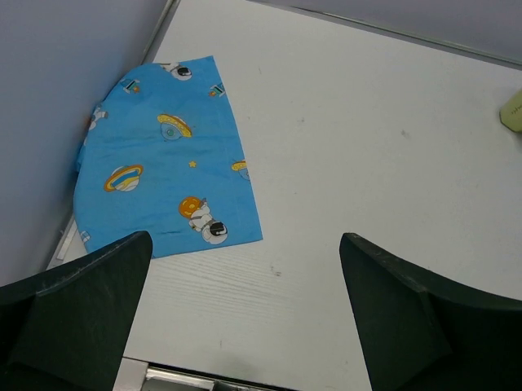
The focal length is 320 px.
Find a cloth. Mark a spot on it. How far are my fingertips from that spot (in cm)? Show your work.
Where the fingertips would meet: pixel (245, 236), depth ≈ 14.9 cm
Cloth: pixel (161, 164), depth ≈ 48.6 cm
Forward = object depth - fingertip depth = 48.6 - 14.9 = 33.7 cm
Right of the fingertips ≈ -14.1 cm
Down from the fingertips ≈ -7.1 cm
Total distance = √(forward² + right² + down²) = √(33.7² + (-14.1)² + (-7.1)²) = 37.2 cm
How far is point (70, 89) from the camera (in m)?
0.418
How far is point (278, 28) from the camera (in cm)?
65.0
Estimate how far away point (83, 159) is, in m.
0.462
